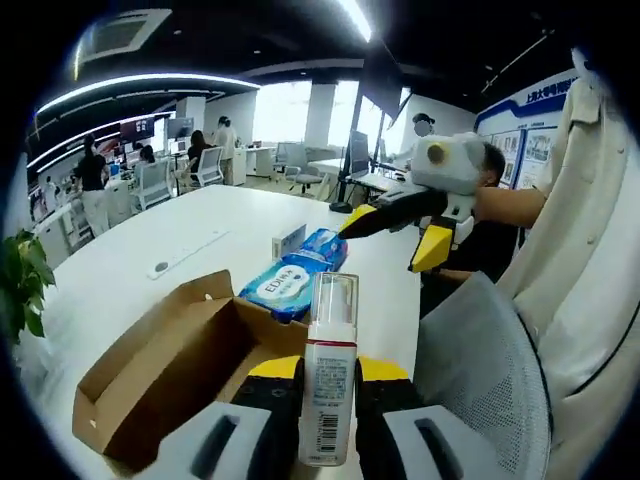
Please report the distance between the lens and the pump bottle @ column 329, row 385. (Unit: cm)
10 cm
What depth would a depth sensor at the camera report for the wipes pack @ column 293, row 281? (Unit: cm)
38 cm
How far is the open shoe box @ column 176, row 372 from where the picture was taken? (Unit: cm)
17 cm
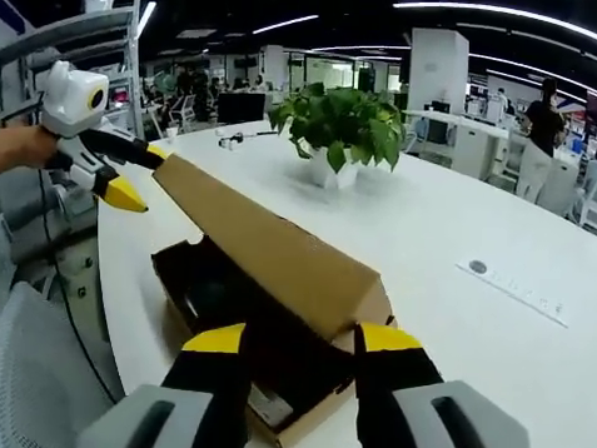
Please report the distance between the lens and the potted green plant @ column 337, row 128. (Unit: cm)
61 cm
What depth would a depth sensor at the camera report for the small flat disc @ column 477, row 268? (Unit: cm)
43 cm
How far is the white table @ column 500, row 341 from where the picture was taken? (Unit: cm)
28 cm
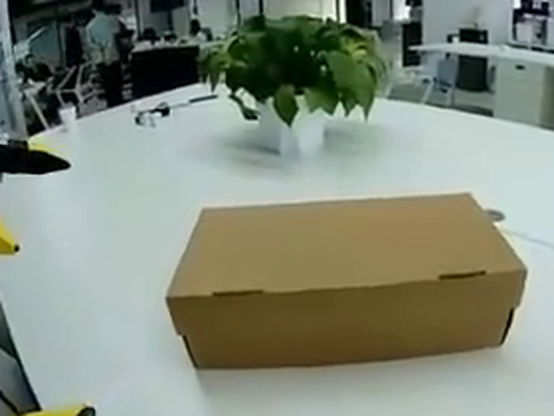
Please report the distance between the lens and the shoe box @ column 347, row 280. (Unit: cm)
31 cm
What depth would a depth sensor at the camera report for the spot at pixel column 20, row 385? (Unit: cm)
36 cm
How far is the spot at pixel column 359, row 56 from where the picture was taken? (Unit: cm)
79 cm
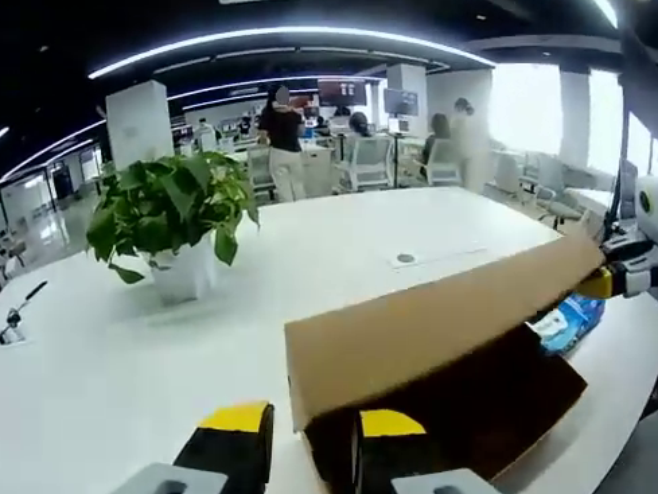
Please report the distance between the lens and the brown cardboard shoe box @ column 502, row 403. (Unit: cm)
28 cm
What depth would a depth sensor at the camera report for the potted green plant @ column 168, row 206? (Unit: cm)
40 cm
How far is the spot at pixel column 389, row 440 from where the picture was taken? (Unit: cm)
7 cm
